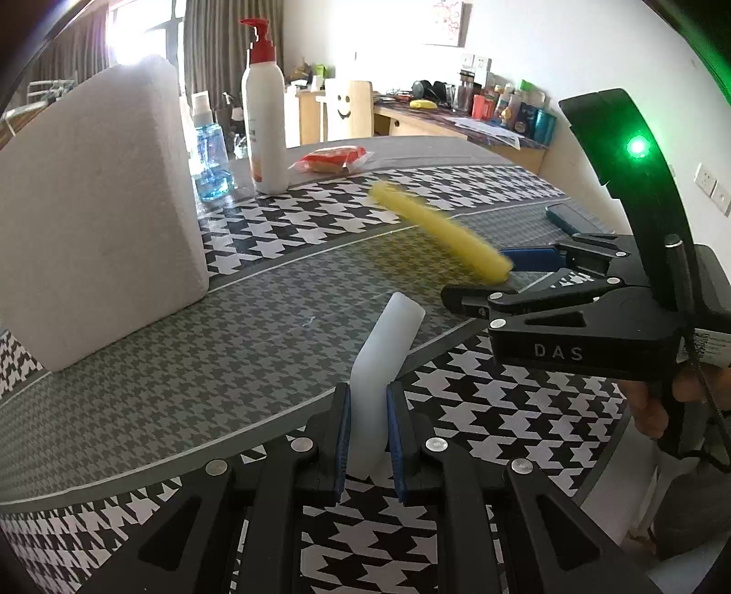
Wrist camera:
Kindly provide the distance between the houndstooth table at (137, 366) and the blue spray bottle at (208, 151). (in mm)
Around 207mm, point to point.
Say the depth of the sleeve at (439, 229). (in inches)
About 7.1in.
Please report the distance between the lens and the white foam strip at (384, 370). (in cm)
Around 12.6cm.
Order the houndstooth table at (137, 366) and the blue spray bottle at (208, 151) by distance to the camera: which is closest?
Going with the houndstooth table.
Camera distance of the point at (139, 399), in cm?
Estimated at 10.7cm.
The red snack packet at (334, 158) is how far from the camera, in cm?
It's 26.7cm away.
